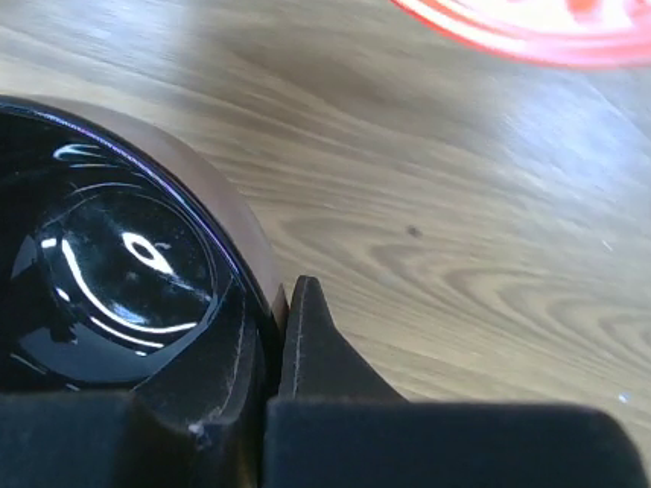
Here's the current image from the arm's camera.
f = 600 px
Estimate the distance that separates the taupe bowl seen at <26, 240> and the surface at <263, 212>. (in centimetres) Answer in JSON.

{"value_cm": 9.2}

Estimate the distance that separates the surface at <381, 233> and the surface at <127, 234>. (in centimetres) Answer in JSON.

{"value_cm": 9.8}

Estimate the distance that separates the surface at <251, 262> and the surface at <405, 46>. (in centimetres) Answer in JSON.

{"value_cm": 10.4}

